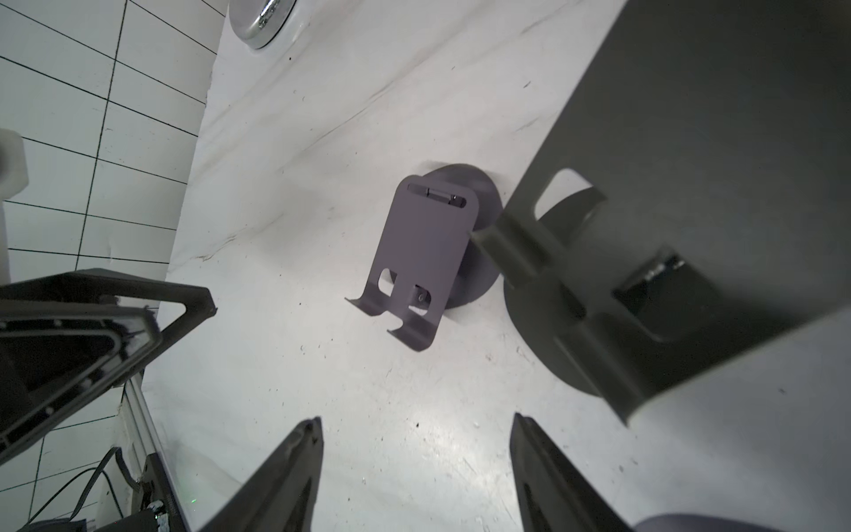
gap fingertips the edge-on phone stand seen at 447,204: 11 cm
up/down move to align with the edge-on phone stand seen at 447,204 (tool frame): up: 4 cm
